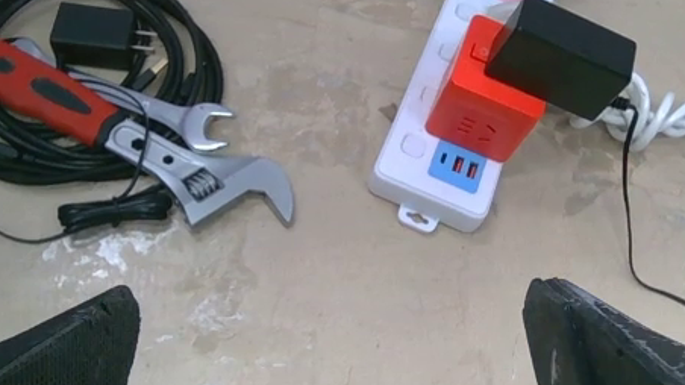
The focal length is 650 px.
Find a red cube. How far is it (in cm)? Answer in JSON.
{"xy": [478, 102], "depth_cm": 38.5}
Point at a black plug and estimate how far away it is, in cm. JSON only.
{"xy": [561, 53], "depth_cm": 35.3}
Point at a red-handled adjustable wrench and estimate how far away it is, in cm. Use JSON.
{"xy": [50, 94], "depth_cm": 39.6}
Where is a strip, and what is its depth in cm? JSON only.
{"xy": [409, 144], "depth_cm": 42.4}
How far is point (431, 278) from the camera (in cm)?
41.9
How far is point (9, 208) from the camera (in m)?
0.388
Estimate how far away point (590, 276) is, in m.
0.442
